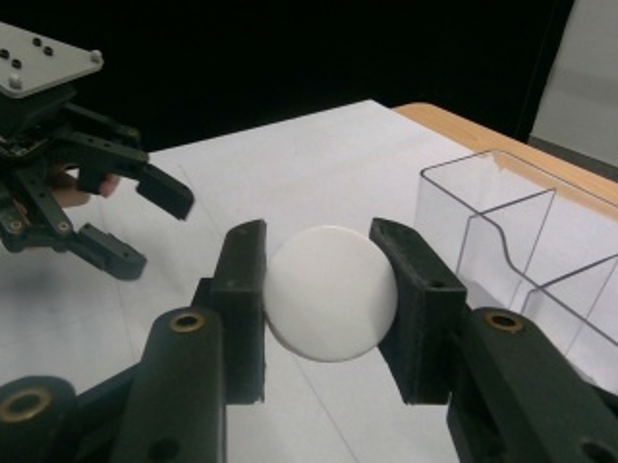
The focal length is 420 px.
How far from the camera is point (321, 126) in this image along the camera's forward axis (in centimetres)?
54.3

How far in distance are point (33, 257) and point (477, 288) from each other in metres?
0.344

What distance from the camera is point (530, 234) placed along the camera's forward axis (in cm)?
24.8

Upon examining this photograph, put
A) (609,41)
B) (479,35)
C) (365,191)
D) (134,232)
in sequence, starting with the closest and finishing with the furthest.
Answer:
1. (134,232)
2. (365,191)
3. (479,35)
4. (609,41)

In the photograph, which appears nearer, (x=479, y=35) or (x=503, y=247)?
(x=503, y=247)

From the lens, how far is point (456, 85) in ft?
3.828

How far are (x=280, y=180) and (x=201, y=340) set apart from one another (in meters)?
0.381

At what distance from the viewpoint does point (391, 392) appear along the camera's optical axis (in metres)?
0.241

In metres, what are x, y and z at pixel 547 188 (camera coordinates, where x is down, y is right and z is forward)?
(-0.024, 0.131, 0.239)

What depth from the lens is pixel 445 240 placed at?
0.235 metres

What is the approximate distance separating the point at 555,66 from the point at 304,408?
5.912ft

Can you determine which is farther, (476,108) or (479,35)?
(476,108)

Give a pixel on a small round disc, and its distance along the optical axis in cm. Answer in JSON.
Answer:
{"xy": [331, 292], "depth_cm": 8.6}

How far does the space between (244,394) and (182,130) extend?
2.790 ft

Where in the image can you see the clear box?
(539, 251)

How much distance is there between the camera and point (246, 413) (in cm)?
23.3

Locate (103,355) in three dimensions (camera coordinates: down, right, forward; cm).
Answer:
(8.1, -13.4, 26.4)

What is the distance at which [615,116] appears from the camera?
1499 millimetres

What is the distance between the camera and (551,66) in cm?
161.0
